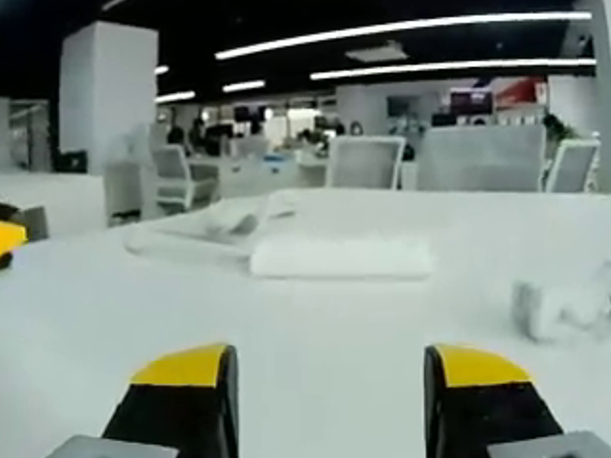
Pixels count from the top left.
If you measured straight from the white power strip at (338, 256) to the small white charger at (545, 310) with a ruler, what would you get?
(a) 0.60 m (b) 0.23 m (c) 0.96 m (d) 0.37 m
b
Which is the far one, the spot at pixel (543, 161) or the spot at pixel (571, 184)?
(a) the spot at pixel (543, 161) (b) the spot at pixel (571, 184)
b
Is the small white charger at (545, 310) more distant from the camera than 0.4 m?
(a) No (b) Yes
a
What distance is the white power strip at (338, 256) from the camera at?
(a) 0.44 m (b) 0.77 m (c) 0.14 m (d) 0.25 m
a
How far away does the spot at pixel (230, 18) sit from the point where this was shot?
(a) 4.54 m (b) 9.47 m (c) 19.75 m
a
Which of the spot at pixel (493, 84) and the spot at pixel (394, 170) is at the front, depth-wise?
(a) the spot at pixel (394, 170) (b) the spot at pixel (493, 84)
a
